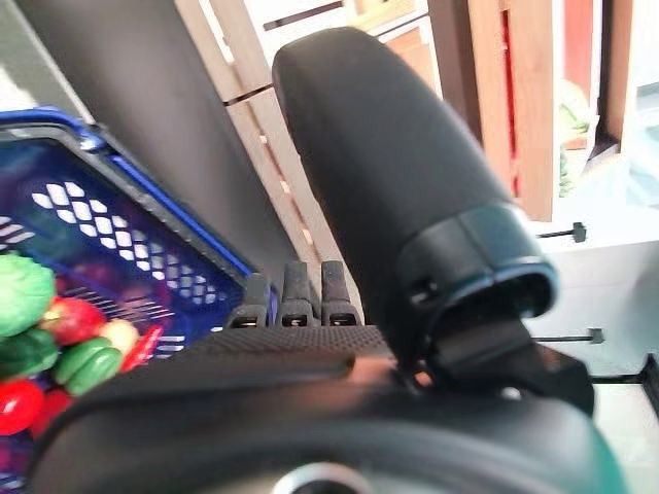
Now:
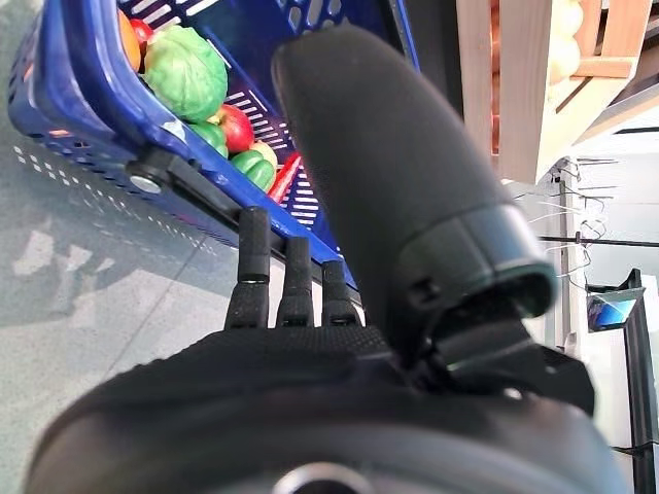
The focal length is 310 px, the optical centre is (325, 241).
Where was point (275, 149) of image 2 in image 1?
[135, 323]
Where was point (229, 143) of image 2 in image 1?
[61, 339]
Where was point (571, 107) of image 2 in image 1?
hidden
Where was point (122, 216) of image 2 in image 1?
out of view
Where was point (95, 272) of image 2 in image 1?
out of view
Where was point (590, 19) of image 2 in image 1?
hidden
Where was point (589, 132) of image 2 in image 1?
hidden
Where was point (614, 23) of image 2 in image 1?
hidden
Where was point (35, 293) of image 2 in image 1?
out of view
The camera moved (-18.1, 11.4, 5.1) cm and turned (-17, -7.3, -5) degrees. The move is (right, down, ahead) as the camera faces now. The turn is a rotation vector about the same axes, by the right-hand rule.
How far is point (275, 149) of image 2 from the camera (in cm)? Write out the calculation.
In image 1: (135, 323)
Lens distortion: small
Corrected for the turn = (135, 323) rotated by (17, 7.3, 5) degrees = (188, 213)
Parallax in x = 188 - 275 = -87 px
Pixels from centre = 188 - 325 = -137 px
Depth = (focal length · move right - pixels from centre · move ahead) / parallax = (310 · (-18.1) - (-137) · 5.1) / (-87) = (-5611 - (-698.7)) / (-87) = -4912.3 / (-87) = 56.5 cm
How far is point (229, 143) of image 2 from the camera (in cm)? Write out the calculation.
In image 1: (61, 339)
Lens distortion: small
Corrected for the turn = (61, 339) rotated by (17, 7.3, 5) degrees = (128, 221)
Parallax in x = 128 - 229 = -101 px
Pixels from centre = 128 - 325 = -197 px
Depth = (focal length · move right - pixels from centre · move ahead) / parallax = (310 · (-18.1) - (-197) · 5.1) / (-101) = (-5611 - (-1004.7)) / (-101) = -4606.3 / (-101) = 45.6 cm
